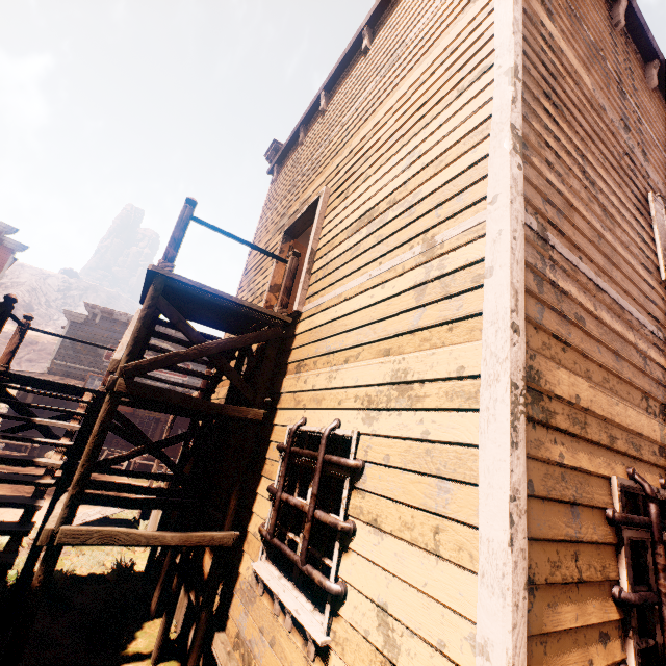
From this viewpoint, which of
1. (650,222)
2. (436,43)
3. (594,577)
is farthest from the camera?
(650,222)

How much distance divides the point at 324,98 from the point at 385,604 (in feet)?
30.6

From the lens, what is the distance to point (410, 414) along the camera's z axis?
251cm

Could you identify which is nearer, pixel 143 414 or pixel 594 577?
pixel 594 577

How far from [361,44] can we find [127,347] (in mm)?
7525

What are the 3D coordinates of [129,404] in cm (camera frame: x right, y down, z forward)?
(-361, 127, 591)

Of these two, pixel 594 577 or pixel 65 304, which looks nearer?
pixel 594 577

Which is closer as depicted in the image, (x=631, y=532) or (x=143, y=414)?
(x=631, y=532)

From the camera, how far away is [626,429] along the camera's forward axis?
9.13 feet

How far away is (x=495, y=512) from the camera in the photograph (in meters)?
1.75

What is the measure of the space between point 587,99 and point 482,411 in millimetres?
4329

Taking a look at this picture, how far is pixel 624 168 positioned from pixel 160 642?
8.84 metres

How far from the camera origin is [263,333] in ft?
15.2

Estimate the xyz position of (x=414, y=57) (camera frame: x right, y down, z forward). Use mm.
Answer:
(1127, -3797, 4594)

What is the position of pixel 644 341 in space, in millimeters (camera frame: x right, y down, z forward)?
(3226, 92, 3447)

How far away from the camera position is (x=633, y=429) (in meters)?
2.82

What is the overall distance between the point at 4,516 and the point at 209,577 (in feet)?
29.3

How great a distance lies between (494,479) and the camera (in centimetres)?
181

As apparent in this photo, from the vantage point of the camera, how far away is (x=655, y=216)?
4453mm

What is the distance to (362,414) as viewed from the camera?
2.99 metres

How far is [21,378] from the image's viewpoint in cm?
515

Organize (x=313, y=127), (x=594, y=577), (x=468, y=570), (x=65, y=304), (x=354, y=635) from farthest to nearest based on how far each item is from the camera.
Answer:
(x=65, y=304) > (x=313, y=127) > (x=354, y=635) > (x=594, y=577) > (x=468, y=570)

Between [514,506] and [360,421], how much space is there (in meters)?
1.42
